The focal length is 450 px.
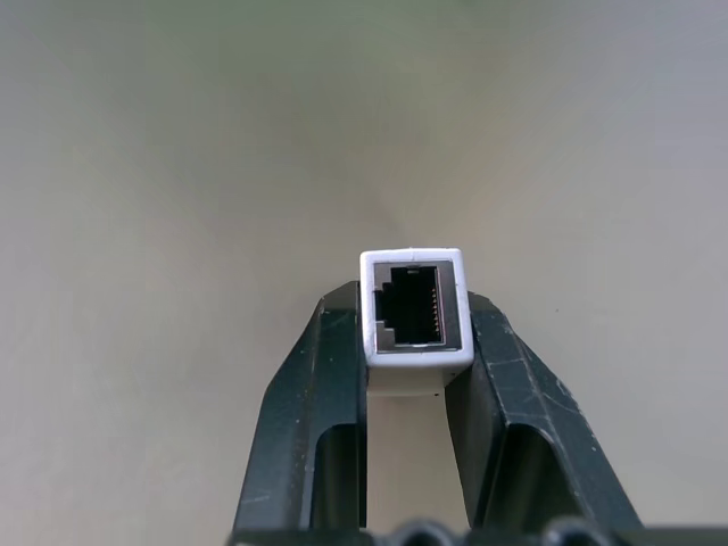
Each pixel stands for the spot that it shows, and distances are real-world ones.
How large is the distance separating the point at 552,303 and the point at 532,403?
2.03 inches

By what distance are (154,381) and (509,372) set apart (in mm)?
78

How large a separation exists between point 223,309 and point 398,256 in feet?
0.159

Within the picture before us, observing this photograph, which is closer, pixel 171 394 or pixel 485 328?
pixel 485 328

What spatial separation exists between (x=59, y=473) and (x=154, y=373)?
0.093 feet

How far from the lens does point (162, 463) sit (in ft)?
0.316

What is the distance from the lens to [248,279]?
10.8 centimetres

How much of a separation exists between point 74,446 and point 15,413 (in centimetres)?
1.5

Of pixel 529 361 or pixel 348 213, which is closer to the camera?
pixel 529 361

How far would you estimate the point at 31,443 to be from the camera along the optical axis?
97mm

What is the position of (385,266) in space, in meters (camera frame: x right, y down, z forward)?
(0.004, -0.001, 0.080)

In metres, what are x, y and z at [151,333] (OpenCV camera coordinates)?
(-0.050, 0.014, 0.104)

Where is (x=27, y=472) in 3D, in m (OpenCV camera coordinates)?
(-0.073, 0.043, 0.096)

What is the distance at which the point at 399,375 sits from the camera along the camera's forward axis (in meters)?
0.079

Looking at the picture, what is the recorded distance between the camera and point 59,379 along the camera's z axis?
0.101m

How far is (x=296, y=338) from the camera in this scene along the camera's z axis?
0.104m

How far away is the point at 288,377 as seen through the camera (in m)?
0.067

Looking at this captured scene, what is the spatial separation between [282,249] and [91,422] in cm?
5.8

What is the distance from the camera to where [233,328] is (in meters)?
0.104

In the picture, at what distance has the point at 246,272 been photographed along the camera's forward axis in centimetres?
10.8
